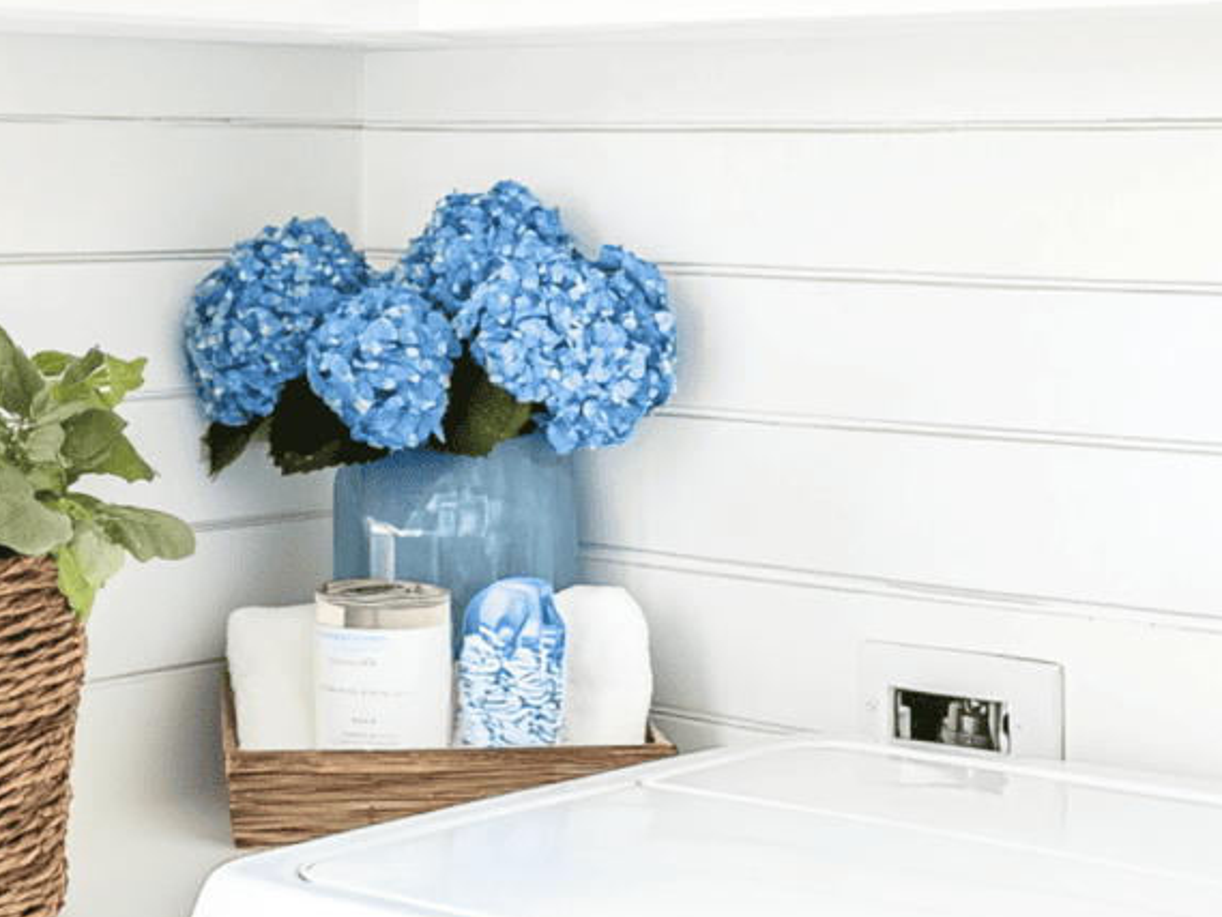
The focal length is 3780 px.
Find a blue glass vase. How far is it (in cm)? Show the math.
Pixel: (460, 520)
Endpoints: (338, 522), (578, 516)
Size in the image = √((578 - 338)² + (522 - 516)²) = 240 px
True size ≈ 15.2 cm
Depth = focal length · true size / size in the image = 3780 · 15.2 / 240 = 239.4 cm
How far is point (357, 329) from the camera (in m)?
2.321
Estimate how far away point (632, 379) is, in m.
2.318
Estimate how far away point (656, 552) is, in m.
2.426
